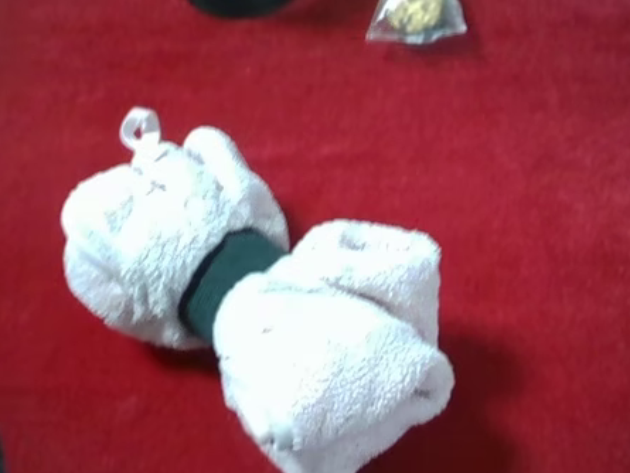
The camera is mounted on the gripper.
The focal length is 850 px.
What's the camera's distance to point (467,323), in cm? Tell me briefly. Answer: Roughly 42.3 cm from the viewpoint.
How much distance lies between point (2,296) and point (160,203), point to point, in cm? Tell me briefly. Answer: The distance is about 13.2 cm.
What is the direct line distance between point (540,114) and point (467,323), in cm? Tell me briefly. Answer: It's about 14.1 cm.
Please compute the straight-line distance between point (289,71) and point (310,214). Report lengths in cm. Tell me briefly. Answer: About 10.5 cm, straight-line.
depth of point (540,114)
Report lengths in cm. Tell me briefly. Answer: The camera is 49.0 cm from point (540,114).
